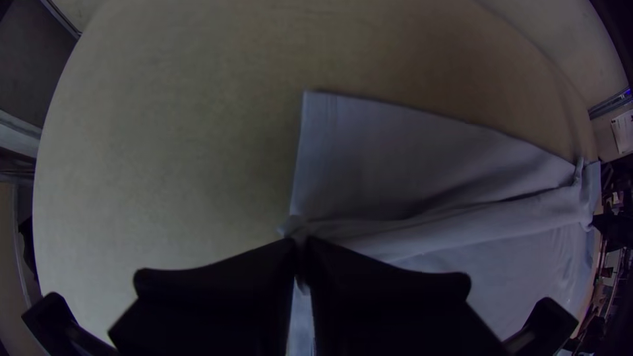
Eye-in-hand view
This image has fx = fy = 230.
What depth would a depth sensor at the camera report for point column 262, row 59? Use meters.
Answer:
0.144
For this image, is point column 132, row 89 less than 0.09 m away from the camera? Reply YES or NO.
Answer:
NO.
Report the depth value at point column 282, row 236. Use meters.
Answer:
0.128
Estimate how far point column 304, row 34 lies from point column 282, row 236 in the physical scene. Use meters.
Answer:
0.147
